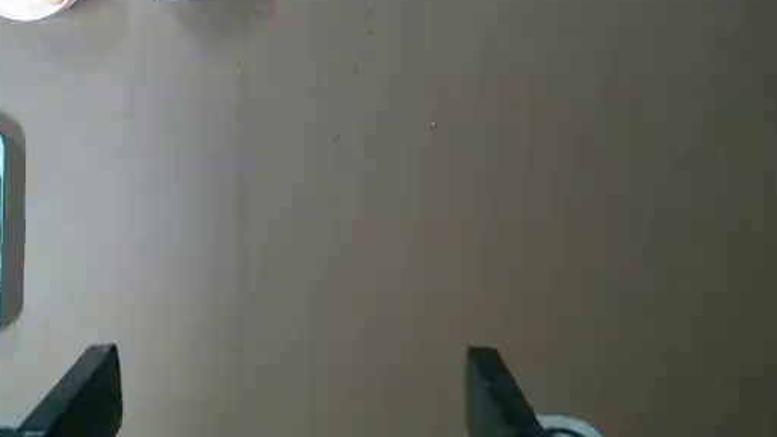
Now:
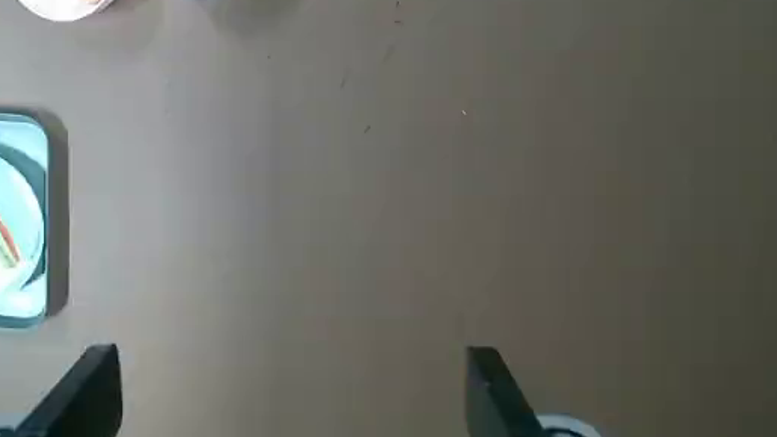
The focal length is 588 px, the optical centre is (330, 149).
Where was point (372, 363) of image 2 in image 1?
[338, 374]
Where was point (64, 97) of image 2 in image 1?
[22, 99]
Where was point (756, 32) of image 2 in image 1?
[711, 52]
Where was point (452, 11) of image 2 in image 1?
[423, 22]
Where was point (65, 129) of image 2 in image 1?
[22, 132]
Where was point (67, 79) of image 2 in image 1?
[25, 80]
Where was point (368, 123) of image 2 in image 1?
[337, 132]
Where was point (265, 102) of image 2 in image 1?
[233, 108]
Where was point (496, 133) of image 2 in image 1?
[464, 144]
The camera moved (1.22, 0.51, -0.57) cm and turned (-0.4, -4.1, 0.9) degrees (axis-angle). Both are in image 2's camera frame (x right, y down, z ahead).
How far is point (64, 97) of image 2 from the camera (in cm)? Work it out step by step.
Same point in image 1: (22, 99)
Lens distortion: small
With the camera's turn undone = (22, 99) rotated by (0.4, 4.1, -0.9) degrees = (73, 101)
Disparity in x = 73 - 64 = 9 px, too small to triangulate
Depth by eye ≈ 65.2 cm
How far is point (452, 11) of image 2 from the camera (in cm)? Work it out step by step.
Same point in image 1: (423, 22)
Lens distortion: small
With the camera's turn undone = (423, 22) rotated by (0.4, 4.1, -0.9) degrees = (465, 14)
Disparity in x = 465 - 452 = 13 px
Pixels from centre = 465 - 330 = 135 px
Depth = (focal length · move right - pixels from centre · move ahead) / disparity = (588 · 1.22 - 135 · (-0.57)) / 13 = (717.36 - (-76.95)) / 13 = 794.31 / 13 = 61.1 cm
